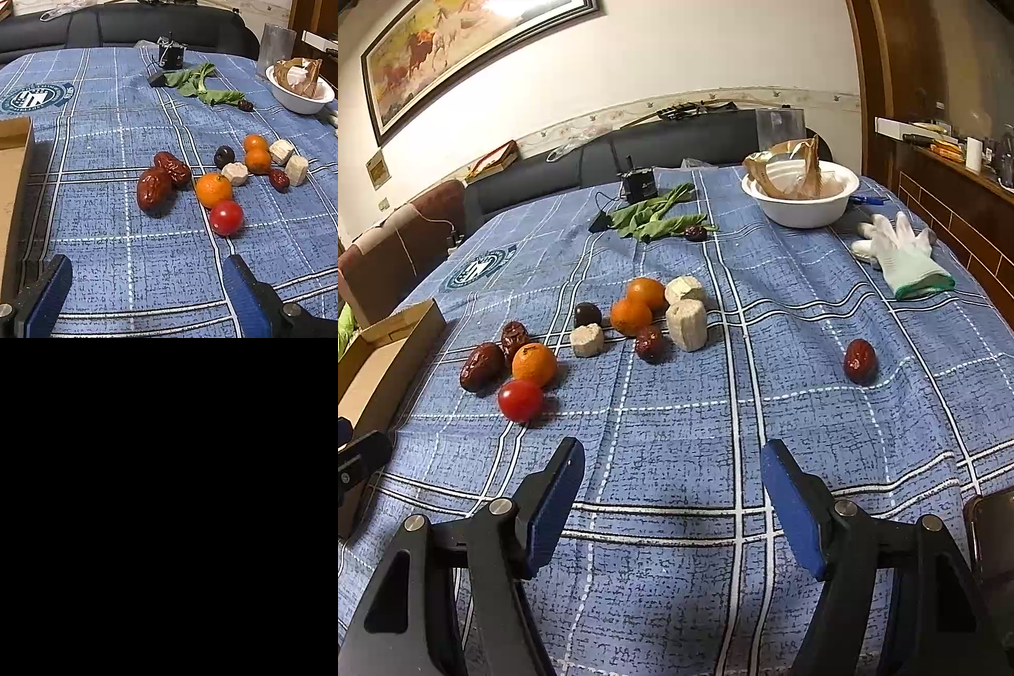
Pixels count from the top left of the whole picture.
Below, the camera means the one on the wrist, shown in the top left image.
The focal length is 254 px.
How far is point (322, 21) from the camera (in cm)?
79.6
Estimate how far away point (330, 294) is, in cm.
16.4
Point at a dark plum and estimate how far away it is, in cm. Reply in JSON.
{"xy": [223, 156], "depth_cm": 26.9}
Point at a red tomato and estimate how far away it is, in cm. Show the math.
Position in the image: (226, 217)
Edges: (226, 200), (226, 237)
Span in the image = 237 - 200 = 37 px
Real span ≈ 3.1 cm
Distance from the camera = focal length · real span / span in the image = 254 · 3.1 / 37 = 21.3 cm
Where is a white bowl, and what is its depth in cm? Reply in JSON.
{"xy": [301, 101], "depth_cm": 37.8}
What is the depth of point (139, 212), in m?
0.230
